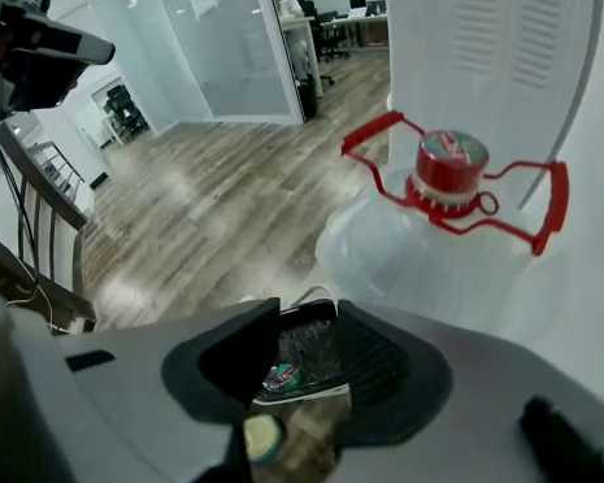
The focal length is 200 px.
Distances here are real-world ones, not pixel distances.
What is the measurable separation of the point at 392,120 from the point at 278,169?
916 millimetres

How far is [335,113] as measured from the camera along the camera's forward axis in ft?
4.259

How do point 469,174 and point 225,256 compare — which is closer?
point 469,174

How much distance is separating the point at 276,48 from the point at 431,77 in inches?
49.37

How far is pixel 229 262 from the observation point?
775mm

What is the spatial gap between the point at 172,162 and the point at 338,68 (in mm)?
2744

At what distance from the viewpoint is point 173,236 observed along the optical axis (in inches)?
37.39

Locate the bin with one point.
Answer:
[302, 356]

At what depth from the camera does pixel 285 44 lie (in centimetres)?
86.1

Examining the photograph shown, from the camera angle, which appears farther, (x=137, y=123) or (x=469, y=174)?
(x=137, y=123)

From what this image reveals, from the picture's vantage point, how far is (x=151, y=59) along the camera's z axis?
5.112ft

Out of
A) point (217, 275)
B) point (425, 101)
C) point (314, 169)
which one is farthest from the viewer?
point (314, 169)

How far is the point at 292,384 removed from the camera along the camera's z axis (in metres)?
0.398

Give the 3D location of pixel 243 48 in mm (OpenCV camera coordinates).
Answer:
(-444, -1357, 967)

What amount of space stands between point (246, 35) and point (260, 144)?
0.807 metres

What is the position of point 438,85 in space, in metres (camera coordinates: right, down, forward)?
(0.196, -0.214, 0.186)

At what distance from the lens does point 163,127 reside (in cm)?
241.3

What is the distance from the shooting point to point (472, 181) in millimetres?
123
